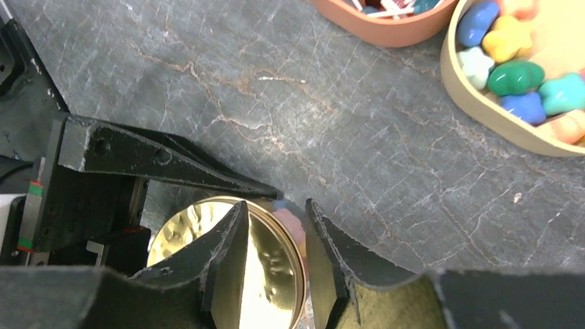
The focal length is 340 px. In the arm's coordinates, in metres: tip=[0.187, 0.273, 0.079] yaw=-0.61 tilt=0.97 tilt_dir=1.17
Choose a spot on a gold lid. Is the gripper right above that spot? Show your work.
Gold lid: at (275, 276)
Going straight down, the gripper lands at: (310, 202)
Gap right in the picture ≈ -0.003 m
Gap up in the picture ≈ -0.031 m
Picture right, in the arm's axes = (cos(yaw), sin(yaw)) = (cos(-0.61), sin(-0.61)) = (0.820, -0.573)
Picture up, in the arm's axes = (-sin(yaw), cos(yaw)) = (0.573, 0.820)
Move = gap right × picture right + gap up × picture up = -0.003 × (0.820, -0.573) + (-0.031) × (0.573, 0.820) = (-0.020, -0.024) m
Target = tip + move = (0.187, 0.273) + (-0.020, -0.024) = (0.167, 0.249) m
Length of the move = √((-0.020)² + (-0.024)²) = 0.031 m
Lined up (within 0.02 m)? 0.031 ≥ 0.02, so no
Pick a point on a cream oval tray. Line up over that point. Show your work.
Cream oval tray: at (570, 19)
Going straight down, the gripper lands at: (310, 202)
Gap right in the picture ≈ 0.140 m
Gap up in the picture ≈ 0.097 m
Picture right, in the arm's axes = (cos(yaw), sin(yaw)) = (cos(-0.61), sin(-0.61)) = (0.820, -0.573)
Picture up, in the arm's axes = (-sin(yaw), cos(yaw)) = (0.573, 0.820)
Move = gap right × picture right + gap up × picture up = 0.140 × (0.820, -0.573) + 0.097 × (0.573, 0.820) = (0.170, -0.001) m
Target = tip + move = (0.187, 0.273) + (0.170, -0.001) = (0.357, 0.272) m
Length of the move = √(0.170² + (-0.001)²) = 0.170 m
Lined up to begin with (within 0.02 m)? 0.170 ≥ 0.02, so no
